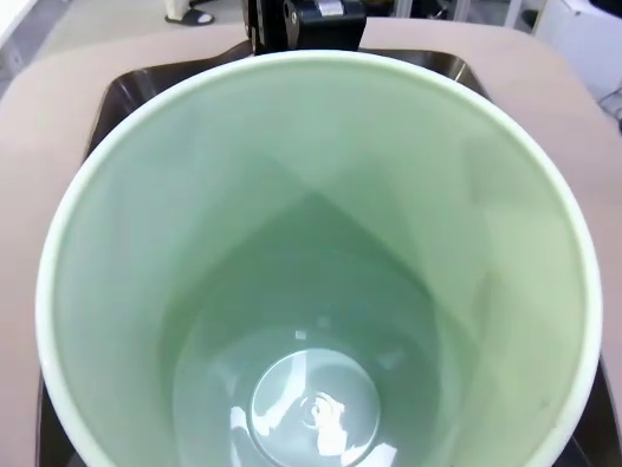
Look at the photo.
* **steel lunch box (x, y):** Not in frame
* **viewer distance to the white box:** 142 cm
